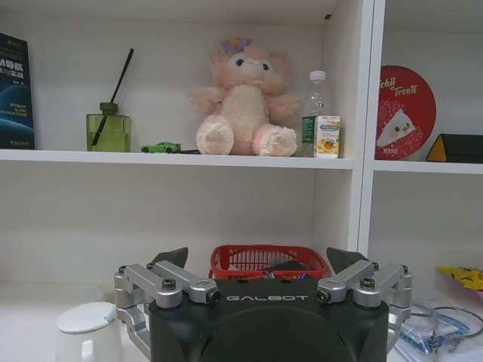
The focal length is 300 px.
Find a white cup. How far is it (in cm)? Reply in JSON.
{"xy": [89, 335], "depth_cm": 41.8}
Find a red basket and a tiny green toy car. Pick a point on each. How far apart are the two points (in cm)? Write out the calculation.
Red basket: pixel (247, 259), depth: about 76.7 cm
Tiny green toy car: pixel (163, 147), depth: about 60.8 cm
Gap across the image: about 32.1 cm
Depth gap = 76.7 - 60.8 = 15.9 cm
Total distance = sqrt(gap across the image^2 + depth gap^2) = sqrt(32.1^2 + 15.9^2) = 35.8 cm
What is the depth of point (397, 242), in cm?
78.8
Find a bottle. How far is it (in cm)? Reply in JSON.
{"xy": [314, 105], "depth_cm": 60.7}
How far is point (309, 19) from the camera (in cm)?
68.8
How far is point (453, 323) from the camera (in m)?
0.587
